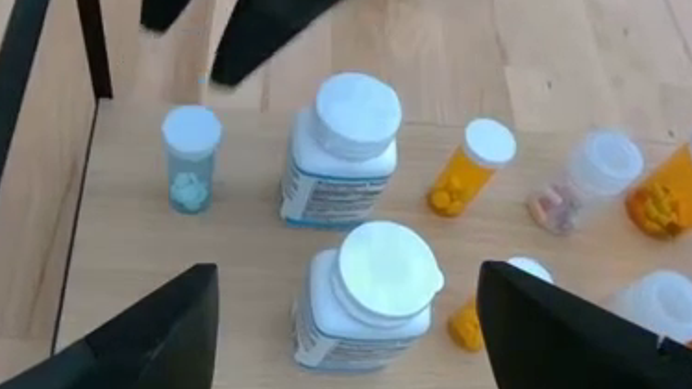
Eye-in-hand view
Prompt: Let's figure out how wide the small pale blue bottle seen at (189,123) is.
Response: 21mm.

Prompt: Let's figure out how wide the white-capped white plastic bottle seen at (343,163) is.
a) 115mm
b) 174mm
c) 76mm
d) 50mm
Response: d)

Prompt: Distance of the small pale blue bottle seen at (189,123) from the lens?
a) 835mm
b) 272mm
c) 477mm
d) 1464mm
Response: b)

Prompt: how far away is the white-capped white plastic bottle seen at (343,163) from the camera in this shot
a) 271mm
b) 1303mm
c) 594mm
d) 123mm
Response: a)

